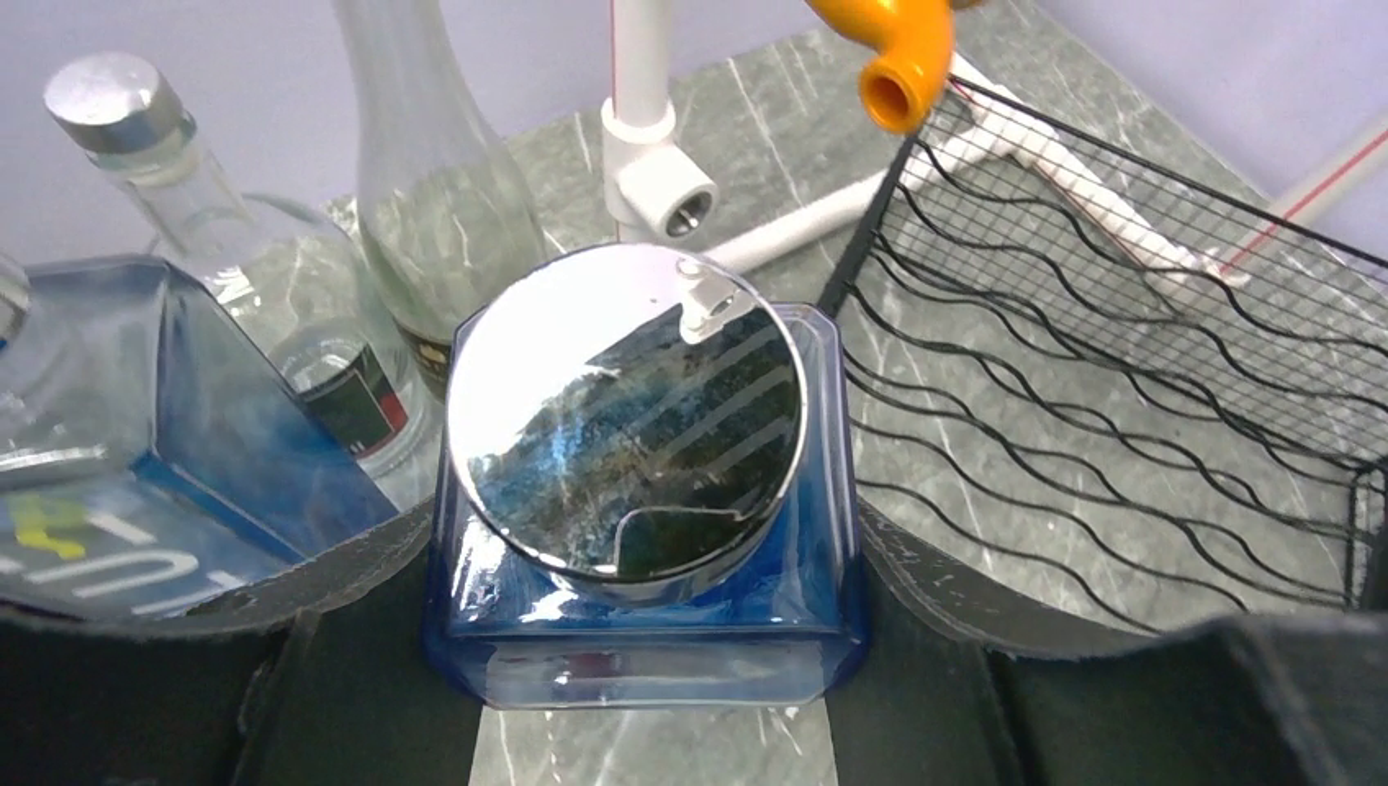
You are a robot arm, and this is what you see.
### Compare the depth of the silver cap at (113, 102) and the blue bottle at (648, 585). Which is farther? Reply in plain English.
From the camera's viewpoint, the farther of the silver cap at (113, 102) and the blue bottle at (648, 585) is the silver cap.

### Quick check: width of the silver cap at (113, 102)? Reply in plain English.
The real-world width of the silver cap at (113, 102) is close to 1.3 inches.

